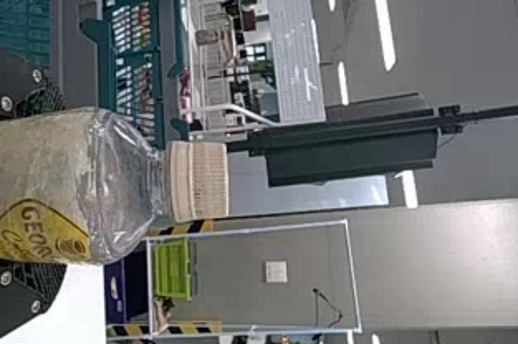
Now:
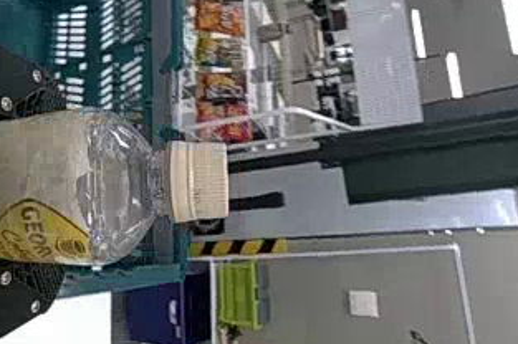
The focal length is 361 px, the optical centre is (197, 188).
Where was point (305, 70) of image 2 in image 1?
[218, 66]
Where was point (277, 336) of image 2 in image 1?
[207, 306]
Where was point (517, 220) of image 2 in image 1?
[386, 201]
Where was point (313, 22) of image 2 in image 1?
[227, 21]
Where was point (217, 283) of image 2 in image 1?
[153, 261]
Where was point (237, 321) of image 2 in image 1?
[171, 294]
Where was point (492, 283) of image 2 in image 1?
[369, 248]
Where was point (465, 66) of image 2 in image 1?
[350, 76]
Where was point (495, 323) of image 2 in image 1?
[370, 278]
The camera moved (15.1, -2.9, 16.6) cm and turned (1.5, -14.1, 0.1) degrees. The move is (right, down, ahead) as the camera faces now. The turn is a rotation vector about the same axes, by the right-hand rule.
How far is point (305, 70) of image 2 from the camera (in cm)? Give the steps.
In image 1: (218, 66)
Lens distortion: small
With the camera's turn undone = (218, 66) rotated by (-1.5, 14.1, -0.1) degrees = (310, 71)
Shift in x = 310 - 305 = 5 px, too small to triangulate
Estimated depth ≈ 751.0 cm
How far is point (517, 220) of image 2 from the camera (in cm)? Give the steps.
In image 1: (386, 201)
Lens distortion: small
With the camera's turn undone = (386, 201) rotated by (-1.5, 14.1, -0.1) degrees = (519, 213)
Shift in y = 213 - 220 = -7 px, too small to triangulate
Estimated depth ≈ 164.5 cm
